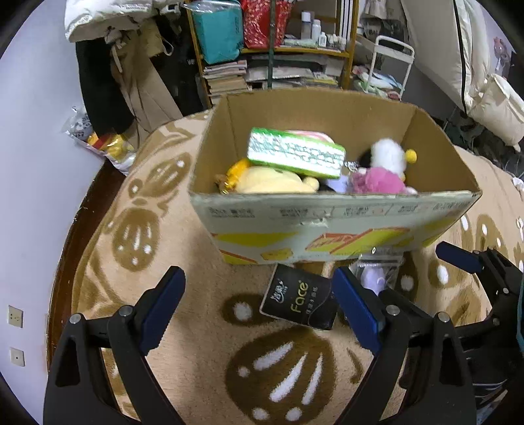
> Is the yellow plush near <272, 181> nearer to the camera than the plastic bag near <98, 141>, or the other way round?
yellow plush
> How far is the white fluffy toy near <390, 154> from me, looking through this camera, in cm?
20.0
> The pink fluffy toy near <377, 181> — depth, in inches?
5.0
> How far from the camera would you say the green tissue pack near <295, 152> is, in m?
0.145
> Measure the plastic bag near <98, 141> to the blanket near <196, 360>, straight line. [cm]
93.9
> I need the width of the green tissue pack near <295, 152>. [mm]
28
